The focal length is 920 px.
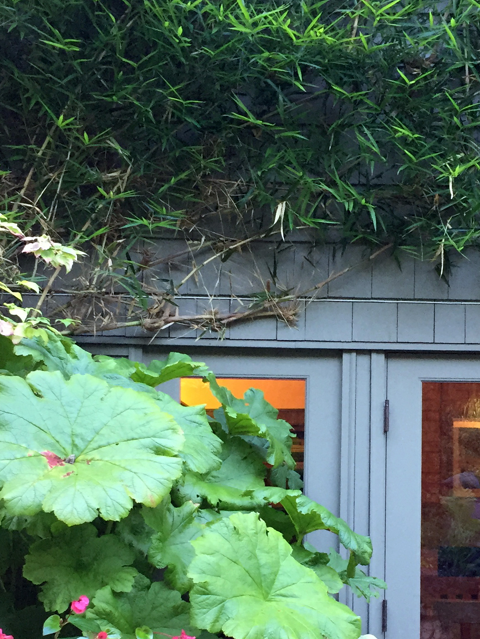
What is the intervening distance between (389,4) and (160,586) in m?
2.08

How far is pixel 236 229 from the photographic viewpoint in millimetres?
3595

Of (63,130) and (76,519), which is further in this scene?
(63,130)

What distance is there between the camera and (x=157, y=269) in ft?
11.9

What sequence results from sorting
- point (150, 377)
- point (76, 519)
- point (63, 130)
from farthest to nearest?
point (63, 130), point (150, 377), point (76, 519)

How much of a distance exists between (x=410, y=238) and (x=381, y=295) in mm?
238

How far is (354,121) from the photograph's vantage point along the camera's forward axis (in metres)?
3.49

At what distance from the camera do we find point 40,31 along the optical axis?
11.3 feet

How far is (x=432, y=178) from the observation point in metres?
3.38

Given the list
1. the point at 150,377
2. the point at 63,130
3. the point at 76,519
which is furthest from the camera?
the point at 63,130

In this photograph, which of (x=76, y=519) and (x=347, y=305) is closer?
(x=76, y=519)

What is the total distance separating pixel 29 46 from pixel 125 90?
0.39m

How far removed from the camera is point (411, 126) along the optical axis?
11.1 ft

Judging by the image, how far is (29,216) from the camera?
354cm

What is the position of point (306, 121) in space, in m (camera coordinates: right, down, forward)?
(0.25, -0.72, 3.53)

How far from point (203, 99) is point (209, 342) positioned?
2.85ft

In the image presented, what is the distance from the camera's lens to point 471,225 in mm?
3367

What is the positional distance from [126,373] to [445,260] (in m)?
1.29

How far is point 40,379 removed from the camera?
2.52 metres

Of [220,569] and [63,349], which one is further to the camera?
[63,349]

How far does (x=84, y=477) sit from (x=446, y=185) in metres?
1.83

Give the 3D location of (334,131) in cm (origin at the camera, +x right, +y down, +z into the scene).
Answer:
(35, -67, 344)

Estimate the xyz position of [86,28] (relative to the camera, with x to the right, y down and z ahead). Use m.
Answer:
(-0.52, -0.99, 3.45)
